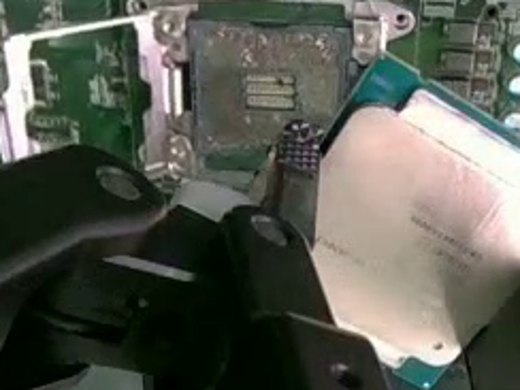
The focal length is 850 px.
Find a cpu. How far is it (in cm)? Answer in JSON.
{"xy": [435, 222], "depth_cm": 14.4}
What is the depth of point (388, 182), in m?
0.140
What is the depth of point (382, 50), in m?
0.306
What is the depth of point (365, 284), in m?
0.150
